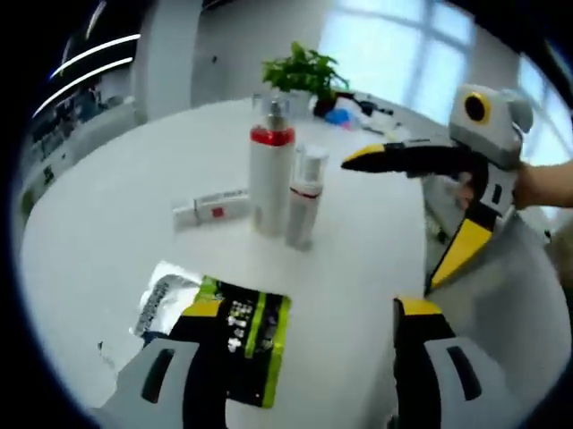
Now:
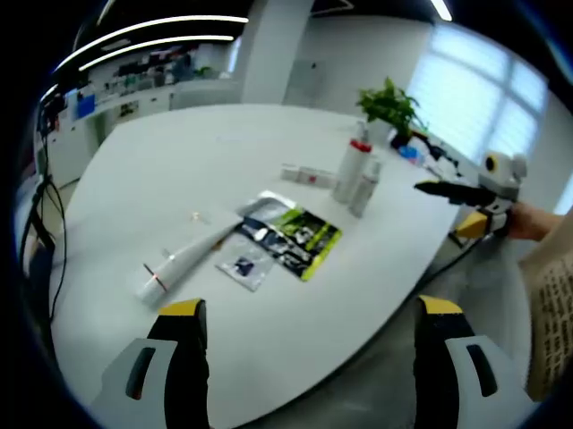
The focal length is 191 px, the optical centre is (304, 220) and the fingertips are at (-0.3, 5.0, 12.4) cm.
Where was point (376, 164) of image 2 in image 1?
[310, 161]
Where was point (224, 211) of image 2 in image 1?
[120, 332]
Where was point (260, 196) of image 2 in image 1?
[155, 279]
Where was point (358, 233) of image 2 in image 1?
[313, 280]
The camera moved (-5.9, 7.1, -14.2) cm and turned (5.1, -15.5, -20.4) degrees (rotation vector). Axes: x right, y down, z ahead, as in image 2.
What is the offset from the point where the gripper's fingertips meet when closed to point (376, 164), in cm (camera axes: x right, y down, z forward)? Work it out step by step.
Same point in image 1: (310, 161)
Lens distortion: too large to triangulate
Estimated depth ≈ 29.6 cm
Right of the camera ≈ 12.2 cm
Down from the camera ≈ -9.5 cm
From the fingertips = (right, down, depth) - fingertips = (12.2, -9.5, 29.6) - (-0.3, 5.0, 12.4) = (12.5, -14.5, 17.2) cm
Is that point where the fingertips would close? no
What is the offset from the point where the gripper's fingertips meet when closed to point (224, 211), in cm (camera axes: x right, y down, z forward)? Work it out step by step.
Same point in image 1: (120, 332)
Lens distortion: too large to triangulate
Estimated depth ≈ 27.8 cm
Right of the camera ≈ -12.5 cm
Down from the camera ≈ -1.4 cm
From the fingertips = (right, down, depth) - fingertips = (-12.5, -1.4, 27.8) - (-0.3, 5.0, 12.4) = (-12.2, -6.4, 15.4) cm
Is that point where the fingertips would close? no
